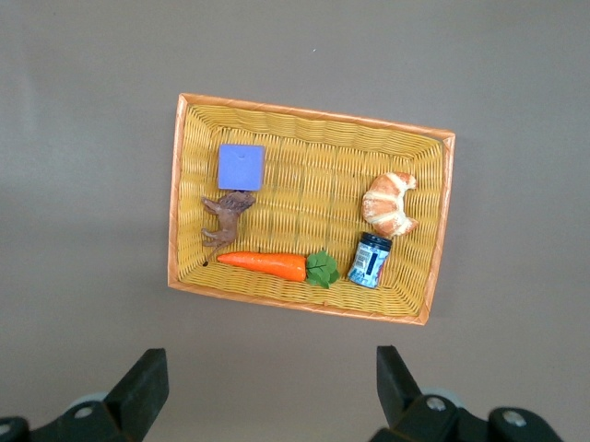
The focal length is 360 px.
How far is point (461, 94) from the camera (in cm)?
54.6
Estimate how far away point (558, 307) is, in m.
0.579
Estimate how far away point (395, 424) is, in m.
0.094
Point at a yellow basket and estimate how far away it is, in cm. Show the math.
Pixel: (180, 203)
Edges: (171, 191), (445, 230)
Apparent size = sqrt((445 - 171)^2 + (230 - 191)^2) = 277 px
Actual size ≈ 39.0 cm
Depth = focal length * actual size / apparent size = 360 * 39.0 / 277 = 50.7 cm
